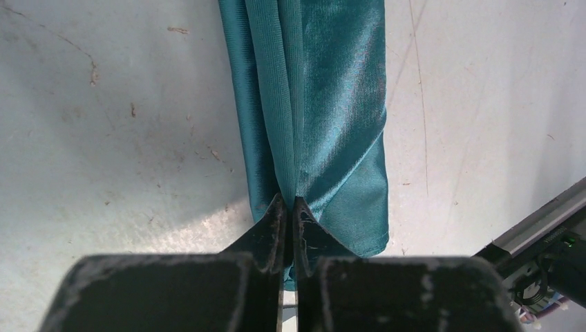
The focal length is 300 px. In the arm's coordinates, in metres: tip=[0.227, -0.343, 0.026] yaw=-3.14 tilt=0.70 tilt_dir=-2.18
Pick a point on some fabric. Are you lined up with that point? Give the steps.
Fabric: at (306, 44)
Where the gripper would land if lowered straight down: (278, 191)
Offset right in the picture ≈ 0.013 m
Offset up in the picture ≈ 0.075 m
Picture right, in the arm's axes = (cos(yaw), sin(yaw)) = (cos(-3.14), sin(-3.14)) = (-1.000, -0.002)
Picture up, in the arm's axes = (-sin(yaw), cos(yaw)) = (0.002, -1.000)
Move = offset right * picture right + offset up * picture up = 0.013 * (-1.000, -0.002) + 0.075 * (0.002, -1.000) = (-0.013, -0.075) m
Goal = tip + move = (0.227, -0.343) + (-0.013, -0.075) = (0.214, -0.418) m
Distance to move = sqrt((-0.013)^2 + (-0.075)^2) = 0.076 m
Lined up (within 0.02 m)? 0.076 >= 0.02, so no
